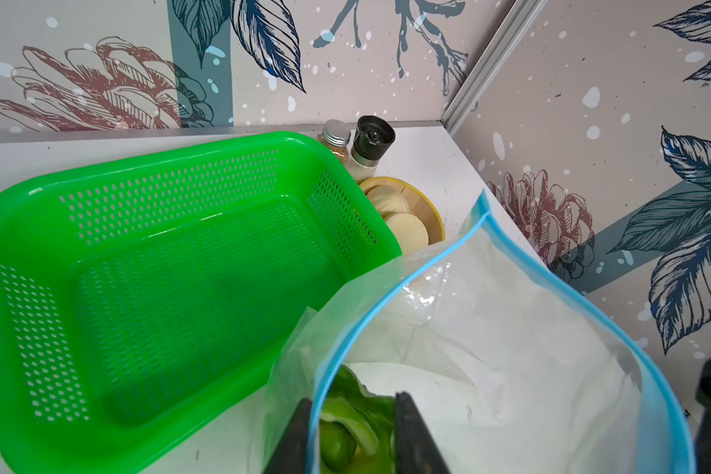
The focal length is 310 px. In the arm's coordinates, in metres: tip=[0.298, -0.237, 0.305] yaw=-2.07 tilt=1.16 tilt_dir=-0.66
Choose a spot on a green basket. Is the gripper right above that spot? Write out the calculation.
Green basket: at (146, 271)
Spot straight below the gripper: (251, 465)
Offset right in the picture ≈ -0.158 m
Offset up in the picture ≈ 0.176 m
Picture right, in the arm's axes = (cos(yaw), sin(yaw)) = (cos(-2.07), sin(-2.07)) = (-0.479, -0.878)
Picture up, in the arm's axes = (-sin(yaw), cos(yaw)) = (0.878, -0.479)
Move = offset right × picture right + offset up × picture up = -0.158 × (-0.479, -0.878) + 0.176 × (0.878, -0.479) = (0.230, 0.054) m
New position = tip + move = (0.298, -0.237) + (0.230, 0.054) = (0.528, -0.183) m
Length of the move = √(0.230² + 0.054²) = 0.236 m
Lined up (within 0.02 m)? 0.236 ≥ 0.02, so no
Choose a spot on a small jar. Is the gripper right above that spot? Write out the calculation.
Small jar: at (336, 132)
Spot straight below the gripper: (251, 465)
Offset right in the picture ≈ 0.039 m
Offset up in the picture ≈ 0.374 m
Picture right, in the arm's axes = (cos(yaw), sin(yaw)) = (cos(-2.07), sin(-2.07)) = (-0.479, -0.878)
Picture up, in the arm's axes = (-sin(yaw), cos(yaw)) = (0.878, -0.479)
Move = offset right × picture right + offset up × picture up = 0.039 × (-0.479, -0.878) + 0.374 × (0.878, -0.479) = (0.310, -0.213) m
New position = tip + move = (0.298, -0.237) + (0.310, -0.213) = (0.608, -0.450) m
Length of the move = √(0.310² + (-0.213)²) = 0.376 m
Lined up (within 0.02 m)? 0.376 ≥ 0.02, so no
